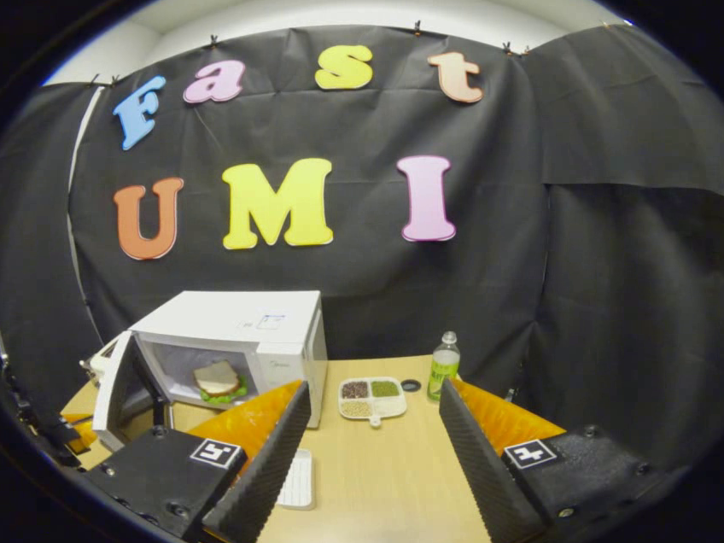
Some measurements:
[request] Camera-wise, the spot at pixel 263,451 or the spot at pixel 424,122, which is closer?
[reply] The spot at pixel 263,451.
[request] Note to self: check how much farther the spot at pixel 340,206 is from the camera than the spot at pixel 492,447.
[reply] About 30 inches.
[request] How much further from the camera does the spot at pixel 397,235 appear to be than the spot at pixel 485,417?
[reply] About 29 inches.
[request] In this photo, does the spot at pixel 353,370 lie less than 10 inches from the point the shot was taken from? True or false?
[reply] False.
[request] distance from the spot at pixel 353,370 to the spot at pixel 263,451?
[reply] About 28 inches.
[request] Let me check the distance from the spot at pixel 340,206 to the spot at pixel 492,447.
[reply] About 32 inches.
